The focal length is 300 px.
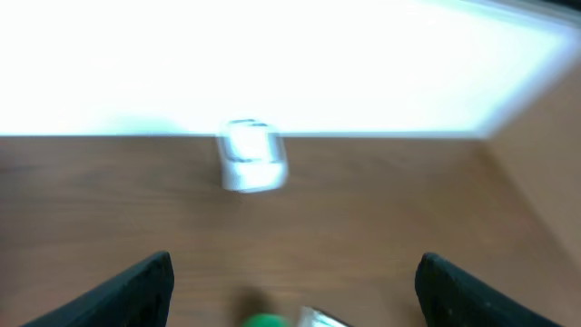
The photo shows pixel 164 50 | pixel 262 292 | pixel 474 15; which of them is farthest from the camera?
pixel 474 15

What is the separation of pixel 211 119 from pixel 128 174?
0.184 m

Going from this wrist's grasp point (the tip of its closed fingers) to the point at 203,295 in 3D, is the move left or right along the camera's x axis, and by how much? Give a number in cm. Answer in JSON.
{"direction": "left", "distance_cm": 13.8}

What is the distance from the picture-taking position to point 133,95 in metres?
0.505

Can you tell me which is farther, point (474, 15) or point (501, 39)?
point (501, 39)

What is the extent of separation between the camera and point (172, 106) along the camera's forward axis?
1.781 feet

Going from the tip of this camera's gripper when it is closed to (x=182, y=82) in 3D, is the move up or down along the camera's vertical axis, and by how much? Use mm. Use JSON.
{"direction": "up", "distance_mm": 174}

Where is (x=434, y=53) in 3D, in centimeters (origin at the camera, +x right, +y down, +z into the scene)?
(28.7, -22.4, 59.3)

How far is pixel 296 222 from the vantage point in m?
0.580

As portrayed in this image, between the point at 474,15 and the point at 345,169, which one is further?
the point at 345,169

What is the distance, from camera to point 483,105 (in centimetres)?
79.6

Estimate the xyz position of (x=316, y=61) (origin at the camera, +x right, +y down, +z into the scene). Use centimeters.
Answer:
(4.3, -18.7, 53.7)

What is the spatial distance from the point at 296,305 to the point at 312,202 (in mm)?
206

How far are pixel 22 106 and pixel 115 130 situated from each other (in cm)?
13.5

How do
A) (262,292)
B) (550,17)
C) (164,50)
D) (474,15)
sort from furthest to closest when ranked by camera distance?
(550,17), (474,15), (262,292), (164,50)

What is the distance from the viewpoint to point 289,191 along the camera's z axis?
2.027 feet

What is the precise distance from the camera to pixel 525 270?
0.682m

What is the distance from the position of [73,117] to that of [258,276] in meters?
0.423

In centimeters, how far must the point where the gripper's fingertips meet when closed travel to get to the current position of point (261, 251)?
45.1

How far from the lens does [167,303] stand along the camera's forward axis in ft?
0.307

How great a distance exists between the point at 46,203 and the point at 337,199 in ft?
1.706

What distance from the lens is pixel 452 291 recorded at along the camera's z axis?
2.87 inches

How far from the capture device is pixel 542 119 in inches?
31.31

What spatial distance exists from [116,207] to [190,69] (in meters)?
0.263

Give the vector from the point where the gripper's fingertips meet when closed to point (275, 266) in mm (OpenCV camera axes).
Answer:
(-29, 146, 421)

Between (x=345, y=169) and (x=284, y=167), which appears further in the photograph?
(x=345, y=169)

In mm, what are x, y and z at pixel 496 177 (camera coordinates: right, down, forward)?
(598, 41, 859)
